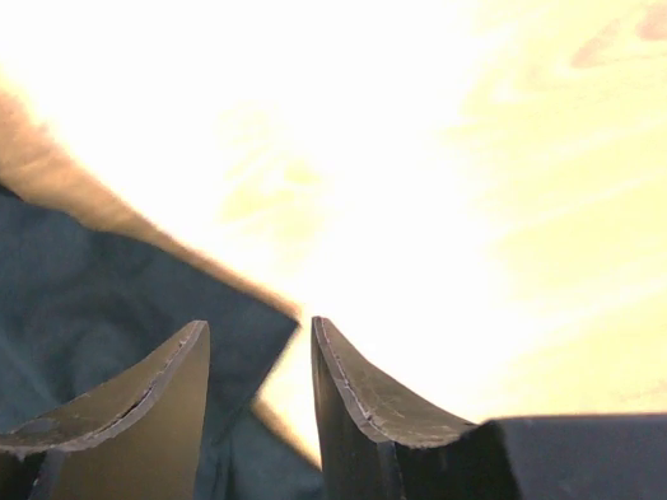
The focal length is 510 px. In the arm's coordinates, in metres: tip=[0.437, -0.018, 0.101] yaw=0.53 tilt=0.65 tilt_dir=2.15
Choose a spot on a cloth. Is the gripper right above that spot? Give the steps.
Cloth: at (19, 288)
Where the gripper would land: (271, 273)
Gap right in the picture ≈ -0.111 m
Gap up in the picture ≈ -0.005 m
Picture right, in the arm's axes = (cos(yaw), sin(yaw)) = (cos(0.53), sin(0.53)) = (0.863, 0.506)
Picture up, in the arm's axes = (-sin(yaw), cos(yaw)) = (-0.506, 0.863)
Move = gap right * picture right + gap up * picture up = -0.111 * (0.863, 0.506) + (-0.005) * (-0.506, 0.863) = (-0.093, -0.060) m
Target = tip + move = (0.437, -0.018) + (-0.093, -0.060) = (0.344, -0.078) m
Distance to move = sqrt((-0.093)^2 + (-0.060)^2) = 0.111 m
Lined up (within 0.02 m)? 0.111 >= 0.02, so no
